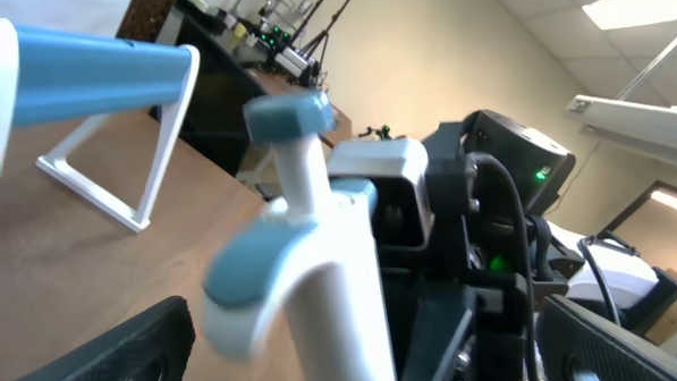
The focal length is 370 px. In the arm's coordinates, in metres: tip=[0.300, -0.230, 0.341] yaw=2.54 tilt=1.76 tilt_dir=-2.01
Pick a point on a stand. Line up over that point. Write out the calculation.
Stand: pixel (90, 79)
Where the gripper would land: (356, 318)
Offset right in the image ≈ -0.231 m
Offset up in the image ≈ 0.218 m
Image right, in the arm's axes = (cos(yaw), sin(yaw)) = (cos(2.54), sin(2.54)) = (-0.824, 0.566)
Image up, in the arm's axes = (-sin(yaw), cos(yaw)) = (-0.566, -0.824)
Move = offset right × image right + offset up × image up = -0.231 × (-0.824, 0.566) + 0.218 × (-0.566, -0.824) = (0.067, -0.310) m
Goal = tip + move = (0.300, -0.230) + (0.067, -0.310) = (0.367, -0.540) m
Distance to move = √(0.067² + (-0.310)²) = 0.317 m
Already lined up (within 0.02 m)? 0.317 ≥ 0.02, so no
